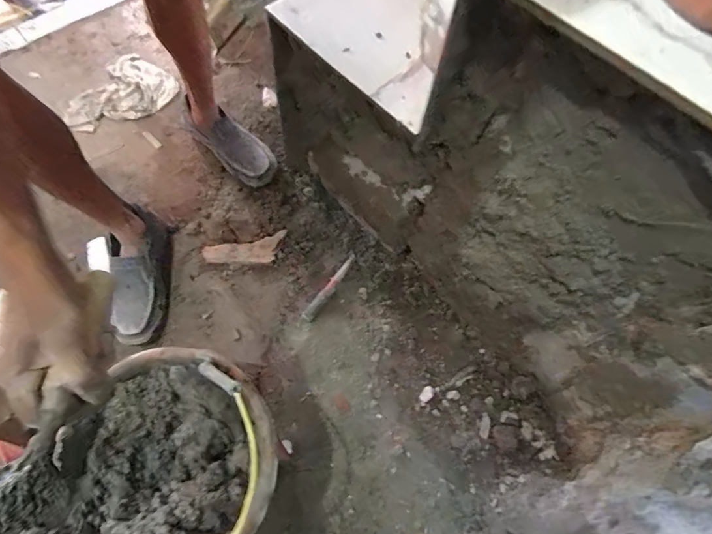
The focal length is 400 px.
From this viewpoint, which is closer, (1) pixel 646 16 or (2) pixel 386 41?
(1) pixel 646 16

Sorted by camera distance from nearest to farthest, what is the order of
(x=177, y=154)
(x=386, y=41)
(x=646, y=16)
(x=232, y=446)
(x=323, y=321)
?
(x=646, y=16), (x=232, y=446), (x=386, y=41), (x=323, y=321), (x=177, y=154)

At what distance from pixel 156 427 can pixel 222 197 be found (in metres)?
0.494

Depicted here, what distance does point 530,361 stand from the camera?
669 millimetres

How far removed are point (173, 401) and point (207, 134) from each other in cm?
57.1

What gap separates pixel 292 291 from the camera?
2.532 feet

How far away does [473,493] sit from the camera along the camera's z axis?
0.634 m

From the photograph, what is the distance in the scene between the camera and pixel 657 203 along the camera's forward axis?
1.172 ft

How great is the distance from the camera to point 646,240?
388 millimetres

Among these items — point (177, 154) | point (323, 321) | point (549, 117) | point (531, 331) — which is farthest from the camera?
point (177, 154)

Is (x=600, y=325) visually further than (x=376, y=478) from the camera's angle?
No

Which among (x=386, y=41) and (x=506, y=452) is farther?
(x=506, y=452)

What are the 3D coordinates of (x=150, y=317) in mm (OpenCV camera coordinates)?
(-377, 93, 695)

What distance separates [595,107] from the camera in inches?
13.70

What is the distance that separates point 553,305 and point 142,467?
1.964ft

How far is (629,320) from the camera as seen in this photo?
47.1 cm

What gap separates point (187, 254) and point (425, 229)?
1.539 ft

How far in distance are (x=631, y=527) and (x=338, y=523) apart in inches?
15.21

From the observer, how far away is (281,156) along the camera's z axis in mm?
905

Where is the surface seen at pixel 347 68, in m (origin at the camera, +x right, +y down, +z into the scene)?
(-0.013, -0.258, 0.533)

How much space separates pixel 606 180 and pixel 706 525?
0.320 meters

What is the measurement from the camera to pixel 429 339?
74.5 centimetres

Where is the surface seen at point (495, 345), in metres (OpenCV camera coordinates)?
(0.244, 0.140, 0.710)
